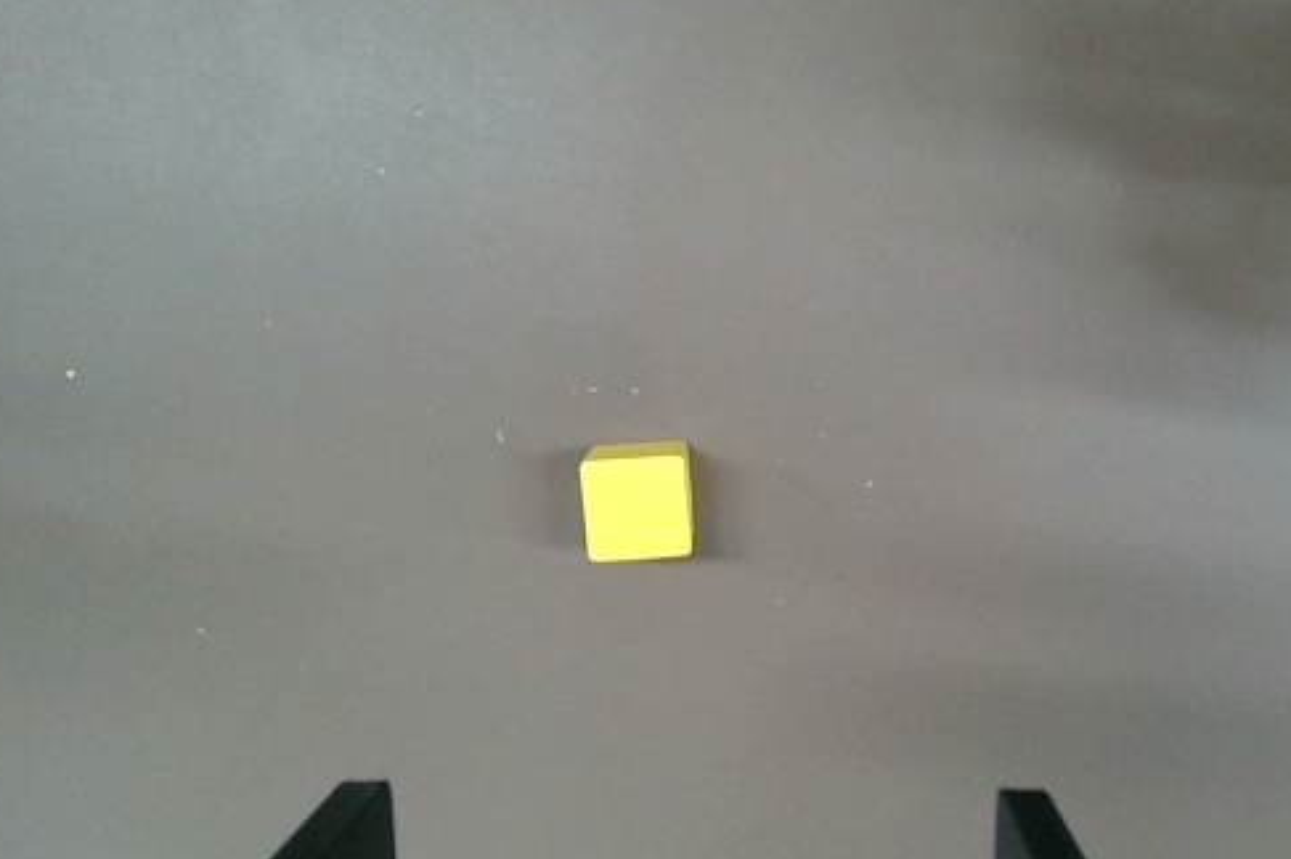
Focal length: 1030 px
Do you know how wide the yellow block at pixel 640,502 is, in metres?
Roughly 0.05 metres
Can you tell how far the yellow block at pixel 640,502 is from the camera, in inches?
Roughly 19 inches
